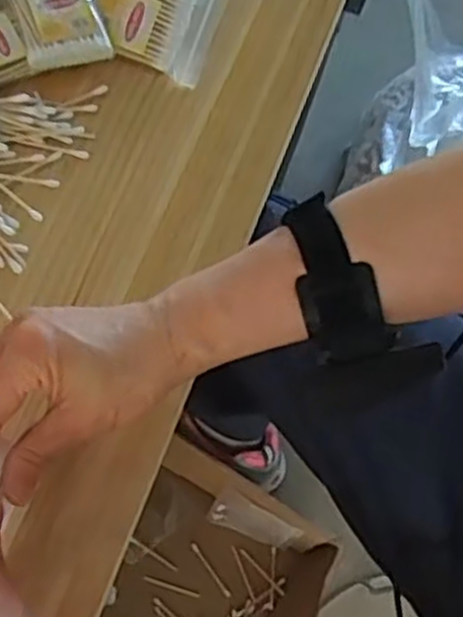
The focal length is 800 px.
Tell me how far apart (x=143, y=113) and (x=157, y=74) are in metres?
0.032

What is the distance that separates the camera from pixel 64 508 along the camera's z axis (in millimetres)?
456

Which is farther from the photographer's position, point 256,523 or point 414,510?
point 256,523

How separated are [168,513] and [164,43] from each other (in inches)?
21.84

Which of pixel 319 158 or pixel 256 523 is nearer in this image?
pixel 256 523

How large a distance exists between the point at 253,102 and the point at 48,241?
187 mm

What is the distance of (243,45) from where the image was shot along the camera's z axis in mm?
598

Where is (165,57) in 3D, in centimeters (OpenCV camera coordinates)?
(-4.7, -17.7, 56.5)

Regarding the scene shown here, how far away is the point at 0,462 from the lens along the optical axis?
37.6cm

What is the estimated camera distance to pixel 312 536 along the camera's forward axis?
0.890 meters

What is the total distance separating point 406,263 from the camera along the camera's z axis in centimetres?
36.8

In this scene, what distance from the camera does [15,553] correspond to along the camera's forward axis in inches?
17.45

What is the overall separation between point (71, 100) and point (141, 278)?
13.9 centimetres

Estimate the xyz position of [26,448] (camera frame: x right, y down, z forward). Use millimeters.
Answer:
(-100, 68, 382)

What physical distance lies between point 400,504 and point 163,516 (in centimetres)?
48.6

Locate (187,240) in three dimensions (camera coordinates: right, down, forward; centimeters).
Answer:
(-2.9, -4.5, 52.7)

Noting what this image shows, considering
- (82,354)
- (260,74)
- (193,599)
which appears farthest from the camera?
(193,599)

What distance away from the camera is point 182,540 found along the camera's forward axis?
916 millimetres

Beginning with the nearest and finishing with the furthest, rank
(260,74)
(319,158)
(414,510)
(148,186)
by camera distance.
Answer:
(414,510), (148,186), (260,74), (319,158)

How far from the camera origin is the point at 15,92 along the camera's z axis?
0.536m

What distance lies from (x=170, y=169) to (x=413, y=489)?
0.844ft

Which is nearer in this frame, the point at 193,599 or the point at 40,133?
the point at 40,133

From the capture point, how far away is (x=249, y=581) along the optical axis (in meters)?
0.915
